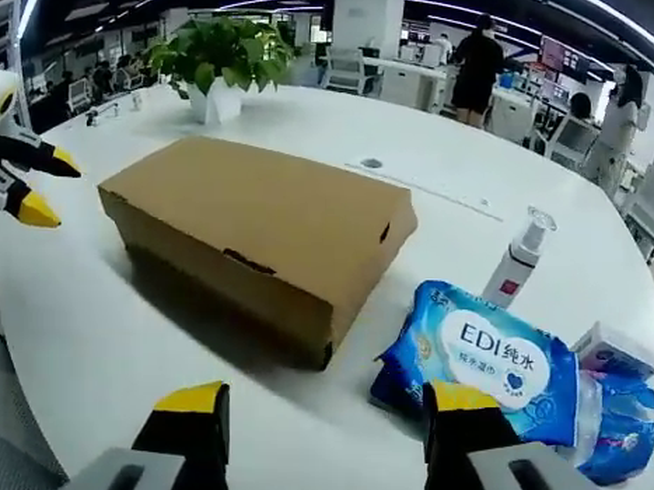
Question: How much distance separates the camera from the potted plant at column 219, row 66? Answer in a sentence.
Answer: In this image, the depth of the potted plant at column 219, row 66 is roughly 22.0 in.

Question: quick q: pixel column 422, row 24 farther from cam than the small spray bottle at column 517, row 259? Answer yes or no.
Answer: Yes.

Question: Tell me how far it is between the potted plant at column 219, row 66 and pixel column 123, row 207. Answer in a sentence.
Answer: The distance separating the potted plant at column 219, row 66 and pixel column 123, row 207 is roughly 19.6 in.

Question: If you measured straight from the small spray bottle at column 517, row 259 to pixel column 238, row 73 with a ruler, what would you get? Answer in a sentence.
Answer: The segment joining the small spray bottle at column 517, row 259 and pixel column 238, row 73 has a length of 26.1 in.

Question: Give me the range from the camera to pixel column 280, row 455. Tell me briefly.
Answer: Pixel column 280, row 455 sits 6.4 in from the camera.

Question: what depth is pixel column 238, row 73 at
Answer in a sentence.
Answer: From where the picture was taken, pixel column 238, row 73 is about 22.9 in away.

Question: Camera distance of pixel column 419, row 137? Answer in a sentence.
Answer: From where the picture was taken, pixel column 419, row 137 is about 26.8 in away.

